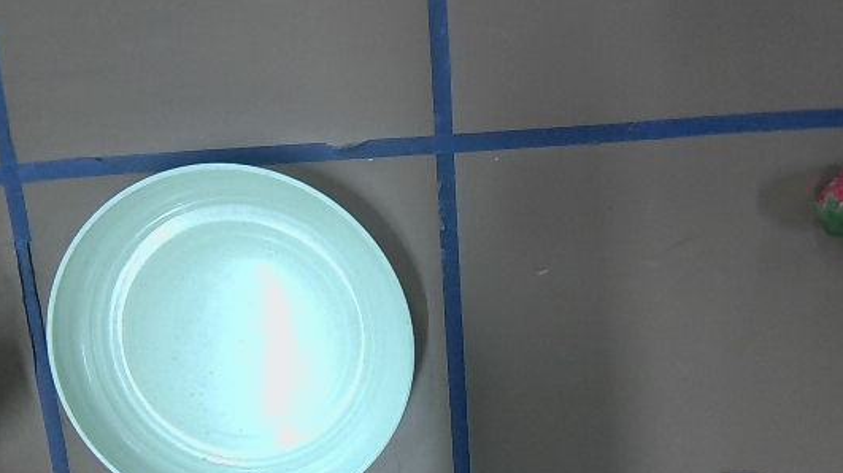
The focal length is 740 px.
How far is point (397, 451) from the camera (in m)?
0.440
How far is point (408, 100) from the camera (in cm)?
39.6
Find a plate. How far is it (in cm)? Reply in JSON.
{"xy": [229, 321], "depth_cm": 41.8}
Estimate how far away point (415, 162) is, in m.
0.404
